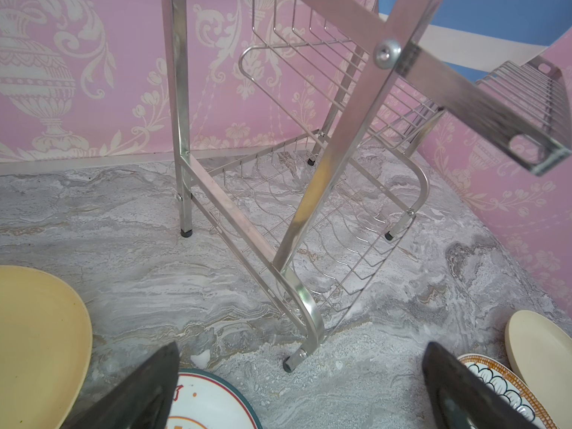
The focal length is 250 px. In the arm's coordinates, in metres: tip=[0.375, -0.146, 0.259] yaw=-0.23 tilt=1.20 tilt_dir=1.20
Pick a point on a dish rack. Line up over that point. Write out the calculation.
Dish rack: pixel (307, 214)
Spot straight below the gripper: (225, 414)
Offset right in the picture ≈ 0.015 m
Offset up in the picture ≈ 0.088 m
Picture right, in the arm's axes = (cos(yaw), sin(yaw)) = (cos(-0.23), sin(-0.23)) = (0.974, -0.228)
Picture up, in the arm's axes = (-sin(yaw), cos(yaw)) = (0.228, 0.974)
Move = offset right × picture right + offset up × picture up = 0.015 × (0.974, -0.228) + 0.088 × (0.228, 0.974) = (0.035, 0.082) m
Target = tip + move = (0.375, -0.146) + (0.035, 0.082) = (0.410, -0.064) m
Distance to move = √(0.035² + 0.082²) = 0.089 m
Lined up already (within 0.02 m)? 0.089 ≥ 0.02, so no
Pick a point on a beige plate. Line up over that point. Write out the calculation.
Beige plate: pixel (18, 325)
Spot straight below the gripper: (225, 414)
Offset right in the picture ≈ -0.218 m
Offset up in the picture ≈ 0.067 m
Picture right, in the arm's axes = (cos(yaw), sin(yaw)) = (cos(-0.23), sin(-0.23)) = (0.974, -0.228)
Picture up, in the arm's axes = (-sin(yaw), cos(yaw)) = (0.228, 0.974)
Move = offset right × picture right + offset up × picture up = -0.218 × (0.974, -0.228) + 0.067 × (0.228, 0.974) = (-0.197, 0.115) m
Target = tip + move = (0.375, -0.146) + (-0.197, 0.115) = (0.178, -0.031) m
Distance to move = √((-0.197)² + 0.115²) = 0.228 m
Lined up already (within 0.02 m)? 0.228 ≥ 0.02, so no
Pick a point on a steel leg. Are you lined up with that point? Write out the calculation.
Steel leg: pixel (177, 66)
Spot straight below the gripper: (225, 414)
Offset right in the picture ≈ -0.098 m
Offset up in the picture ≈ 0.195 m
Picture right, in the arm's axes = (cos(yaw), sin(yaw)) = (cos(-0.23), sin(-0.23)) = (0.974, -0.228)
Picture up, in the arm's axes = (-sin(yaw), cos(yaw)) = (0.228, 0.974)
Move = offset right × picture right + offset up × picture up = -0.098 × (0.974, -0.228) + 0.195 × (0.228, 0.974) = (-0.051, 0.212) m
Target = tip + move = (0.375, -0.146) + (-0.051, 0.212) = (0.324, 0.066) m
Distance to move = √((-0.051)² + 0.212²) = 0.218 m
Lined up (within 0.02 m)? 0.218 ≥ 0.02, so no
